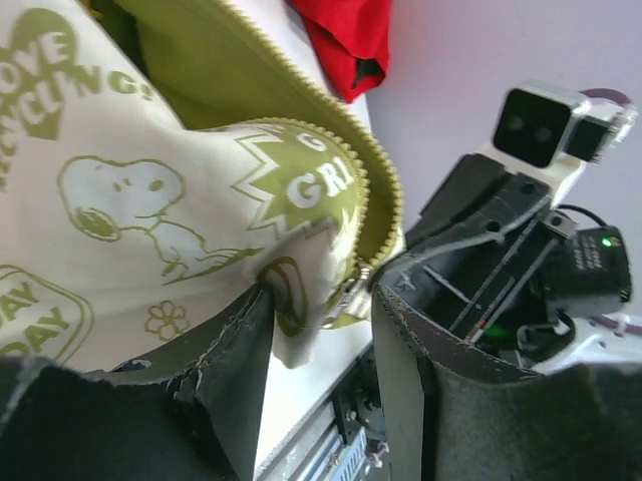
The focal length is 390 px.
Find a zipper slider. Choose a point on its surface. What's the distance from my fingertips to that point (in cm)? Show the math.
Where the fingertips would meet: pixel (321, 292), depth ≈ 14.9 cm
Zipper slider: pixel (351, 288), depth ≈ 16.5 cm
Ahead = object depth − fingertip depth = 16.5 − 14.9 = 1.6 cm
Right of the fingertips ≈ 1.3 cm
Down from the fingertips ≈ 0.0 cm
Total distance = √(ahead² + right² + down²) = √(1.6² + 1.3² + 0.0²) = 2.1 cm
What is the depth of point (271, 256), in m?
0.13
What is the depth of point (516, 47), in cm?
69.0
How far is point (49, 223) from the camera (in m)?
0.12
